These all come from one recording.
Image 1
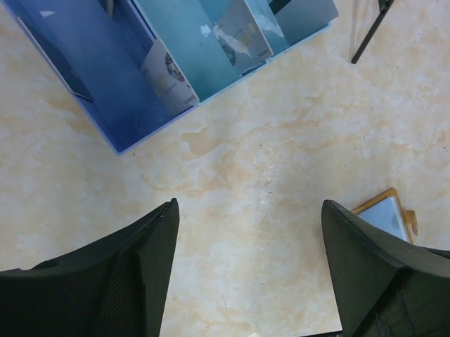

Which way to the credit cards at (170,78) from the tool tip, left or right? Left.
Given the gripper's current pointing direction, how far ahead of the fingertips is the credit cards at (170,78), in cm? 13 centimetres.
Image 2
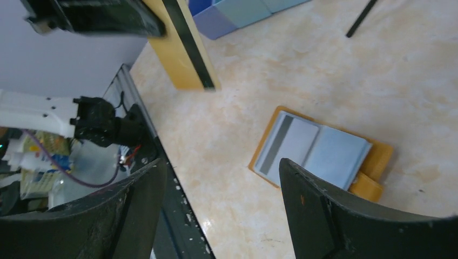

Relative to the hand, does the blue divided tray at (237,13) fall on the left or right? Right.
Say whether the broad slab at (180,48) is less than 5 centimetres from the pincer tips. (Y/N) N.
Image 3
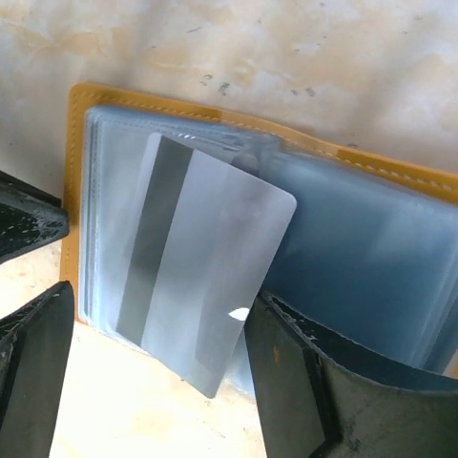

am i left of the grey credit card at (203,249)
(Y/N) Y.
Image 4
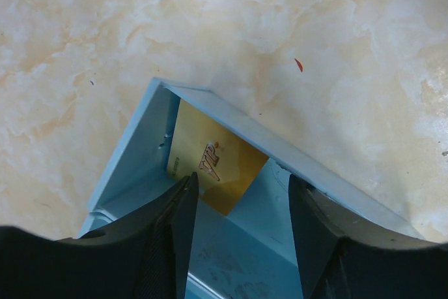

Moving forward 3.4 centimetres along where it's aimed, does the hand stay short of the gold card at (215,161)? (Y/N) N.
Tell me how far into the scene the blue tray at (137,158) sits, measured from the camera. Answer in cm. 15 centimetres.
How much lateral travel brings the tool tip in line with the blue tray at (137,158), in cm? 5 centimetres left.
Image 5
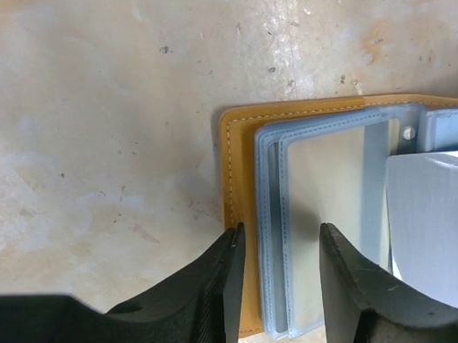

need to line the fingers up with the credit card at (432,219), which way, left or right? Right.
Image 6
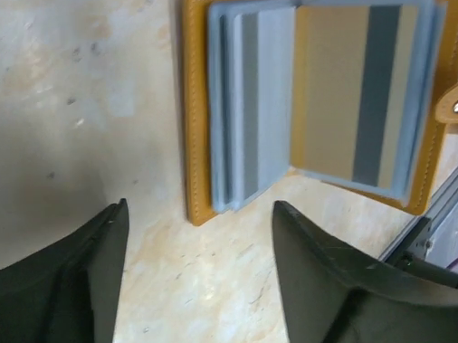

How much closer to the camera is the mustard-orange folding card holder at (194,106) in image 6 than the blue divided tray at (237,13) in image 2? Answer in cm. 22 centimetres.
